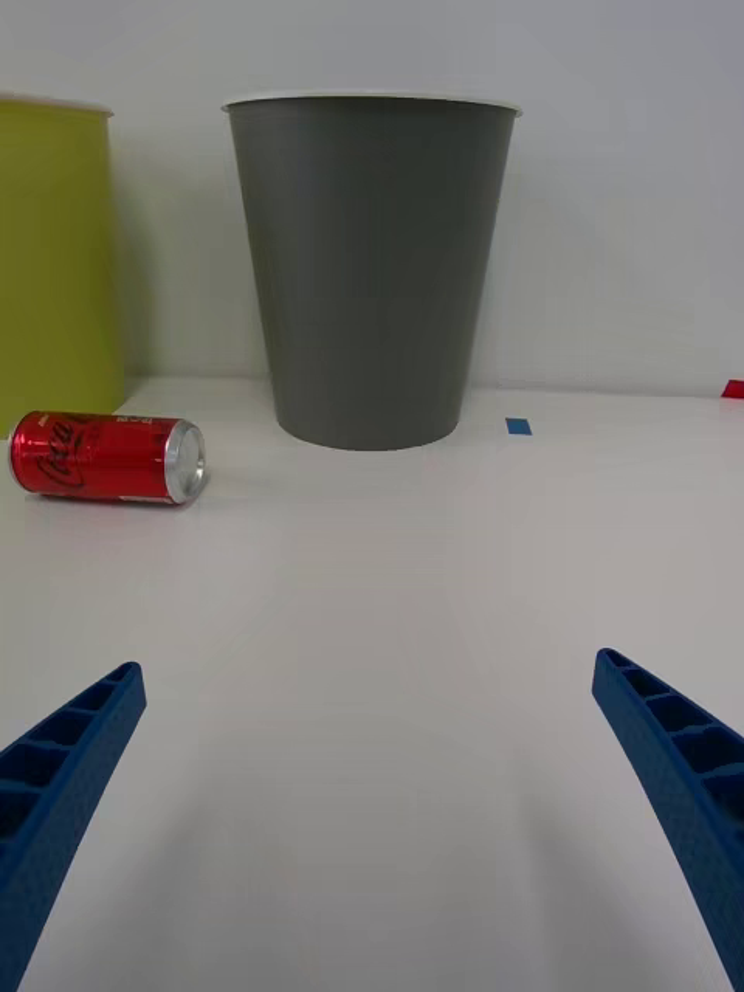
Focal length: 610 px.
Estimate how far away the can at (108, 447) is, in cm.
37.0
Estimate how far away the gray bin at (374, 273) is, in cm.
39.3
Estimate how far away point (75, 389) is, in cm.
48.5
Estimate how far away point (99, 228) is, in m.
0.464
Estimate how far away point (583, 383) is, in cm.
61.6
